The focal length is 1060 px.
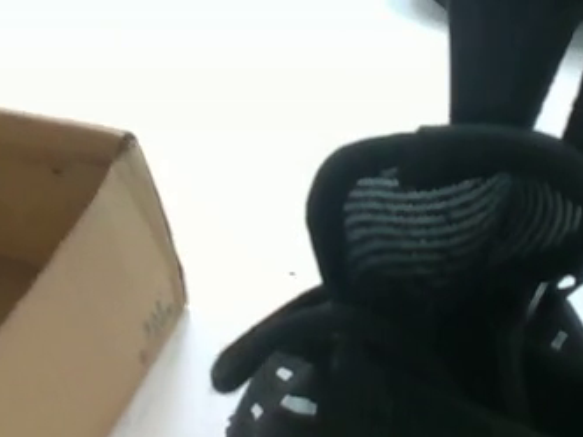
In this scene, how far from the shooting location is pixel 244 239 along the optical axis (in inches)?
23.79

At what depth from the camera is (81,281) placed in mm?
465

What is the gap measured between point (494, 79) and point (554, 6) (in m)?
0.019

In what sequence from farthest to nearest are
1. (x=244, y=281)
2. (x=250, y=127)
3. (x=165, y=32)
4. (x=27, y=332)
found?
(x=165, y=32), (x=250, y=127), (x=244, y=281), (x=27, y=332)

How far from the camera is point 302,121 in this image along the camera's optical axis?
26.23 inches

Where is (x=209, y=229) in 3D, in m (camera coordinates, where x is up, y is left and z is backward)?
(-0.006, 0.047, -0.615)

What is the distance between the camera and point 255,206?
622mm

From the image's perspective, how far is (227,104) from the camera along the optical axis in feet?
2.261

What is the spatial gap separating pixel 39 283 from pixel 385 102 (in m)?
0.300

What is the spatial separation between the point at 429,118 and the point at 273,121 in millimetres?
98

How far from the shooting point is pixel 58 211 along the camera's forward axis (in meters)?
0.557

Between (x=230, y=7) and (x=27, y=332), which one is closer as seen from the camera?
(x=27, y=332)

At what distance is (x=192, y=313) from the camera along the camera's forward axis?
57.2cm

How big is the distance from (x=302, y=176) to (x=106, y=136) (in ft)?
0.549

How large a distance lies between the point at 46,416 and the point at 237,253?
16.6 cm

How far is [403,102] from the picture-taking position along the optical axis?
0.665 m

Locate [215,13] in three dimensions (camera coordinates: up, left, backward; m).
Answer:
(0.145, 0.054, -0.759)

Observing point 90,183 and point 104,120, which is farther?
point 104,120

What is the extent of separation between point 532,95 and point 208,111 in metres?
0.480

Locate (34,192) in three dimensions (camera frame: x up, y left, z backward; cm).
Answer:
(1.3, 13.1, -55.2)

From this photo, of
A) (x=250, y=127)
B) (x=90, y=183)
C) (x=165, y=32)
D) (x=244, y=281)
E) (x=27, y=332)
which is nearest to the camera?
(x=27, y=332)

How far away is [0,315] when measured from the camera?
589mm

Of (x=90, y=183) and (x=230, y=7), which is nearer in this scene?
(x=90, y=183)
